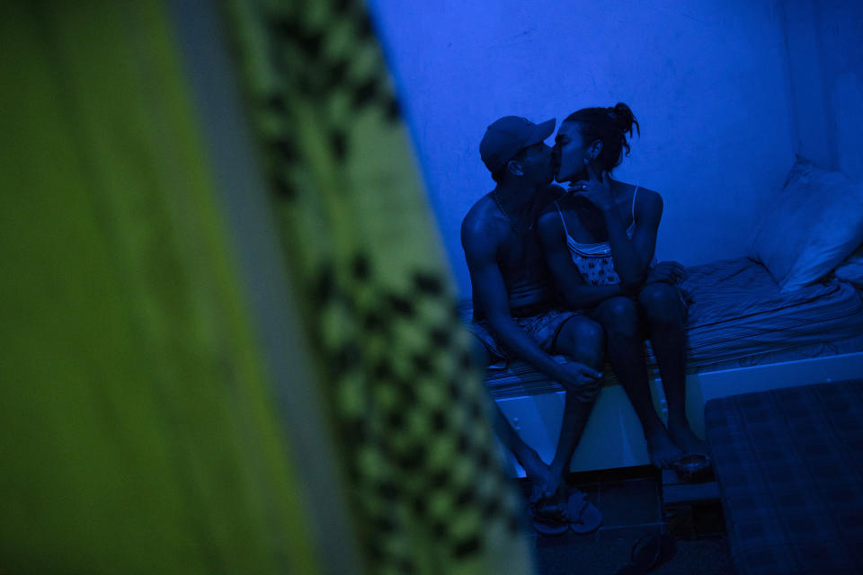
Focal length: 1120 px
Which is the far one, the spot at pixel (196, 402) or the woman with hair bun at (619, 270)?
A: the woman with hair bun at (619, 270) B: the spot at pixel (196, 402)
A: the woman with hair bun at (619, 270)
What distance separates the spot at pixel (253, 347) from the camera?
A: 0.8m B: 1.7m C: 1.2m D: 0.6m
B: 1.7m
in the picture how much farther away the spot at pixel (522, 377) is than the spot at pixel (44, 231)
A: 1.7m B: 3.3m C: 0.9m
A: 1.7m
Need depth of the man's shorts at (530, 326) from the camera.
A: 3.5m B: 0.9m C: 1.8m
A: 3.5m
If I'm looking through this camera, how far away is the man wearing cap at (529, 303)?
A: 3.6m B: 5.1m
A: 3.6m
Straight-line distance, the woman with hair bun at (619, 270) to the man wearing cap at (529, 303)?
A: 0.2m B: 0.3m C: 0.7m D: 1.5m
B: 0.3m
